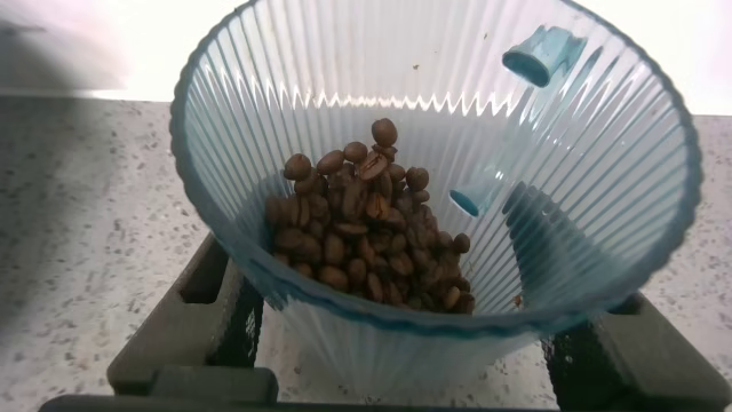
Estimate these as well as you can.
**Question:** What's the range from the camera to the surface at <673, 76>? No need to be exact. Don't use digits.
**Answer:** Twenty-three centimetres.

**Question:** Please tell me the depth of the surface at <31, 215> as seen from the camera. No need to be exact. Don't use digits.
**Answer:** Seventeen centimetres.

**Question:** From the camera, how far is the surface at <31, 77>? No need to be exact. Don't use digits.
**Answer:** Twenty centimetres.

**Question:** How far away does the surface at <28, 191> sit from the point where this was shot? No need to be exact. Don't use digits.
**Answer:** Eighteen centimetres.

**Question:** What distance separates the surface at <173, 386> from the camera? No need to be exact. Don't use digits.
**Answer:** Six centimetres.

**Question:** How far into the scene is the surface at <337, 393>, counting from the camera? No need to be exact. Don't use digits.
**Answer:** Fifteen centimetres.

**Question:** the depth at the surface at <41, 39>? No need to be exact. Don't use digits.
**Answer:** Eighteen centimetres.

